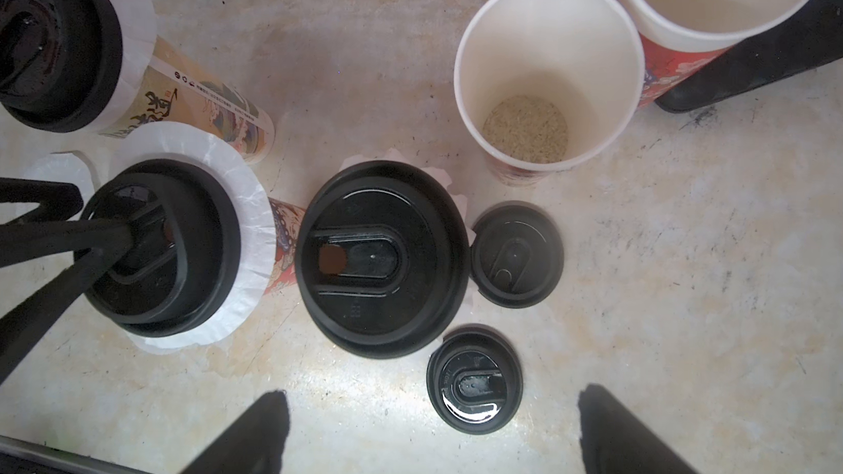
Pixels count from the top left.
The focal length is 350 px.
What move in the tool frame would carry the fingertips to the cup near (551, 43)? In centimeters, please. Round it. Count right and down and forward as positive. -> (7, -9, 16)
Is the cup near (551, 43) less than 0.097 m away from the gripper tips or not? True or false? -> false
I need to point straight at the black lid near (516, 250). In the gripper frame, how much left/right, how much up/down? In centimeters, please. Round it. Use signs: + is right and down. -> (8, 7)
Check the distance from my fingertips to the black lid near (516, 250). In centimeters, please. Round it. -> 24
